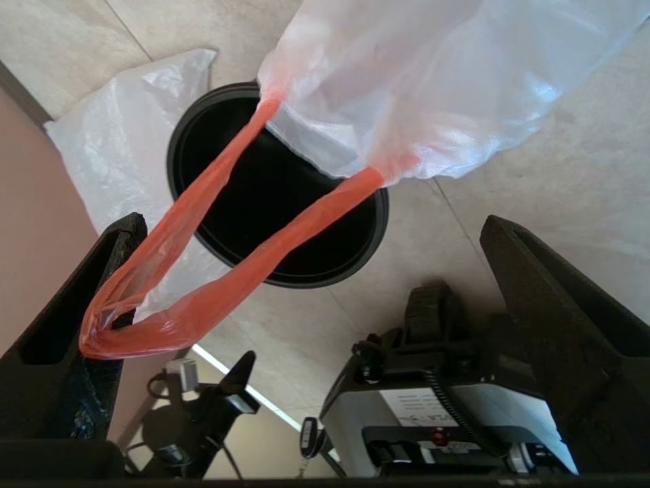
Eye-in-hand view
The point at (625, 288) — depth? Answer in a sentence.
The point at (625, 288) has a depth from the camera of 28.4 inches.

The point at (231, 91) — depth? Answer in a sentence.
The point at (231, 91) has a depth from the camera of 16.4 inches.

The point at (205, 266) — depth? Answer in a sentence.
The point at (205, 266) has a depth from the camera of 28.9 inches.

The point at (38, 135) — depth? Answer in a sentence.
The point at (38, 135) has a depth from the camera of 32.4 inches.

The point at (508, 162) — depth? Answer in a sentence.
The point at (508, 162) has a depth from the camera of 25.5 inches.

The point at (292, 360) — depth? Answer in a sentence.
The point at (292, 360) has a depth from the camera of 42.6 inches.

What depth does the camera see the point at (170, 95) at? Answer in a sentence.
The depth of the point at (170, 95) is 25.7 inches.

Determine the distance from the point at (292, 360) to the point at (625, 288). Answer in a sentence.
The distance from the point at (292, 360) to the point at (625, 288) is 27.3 inches.

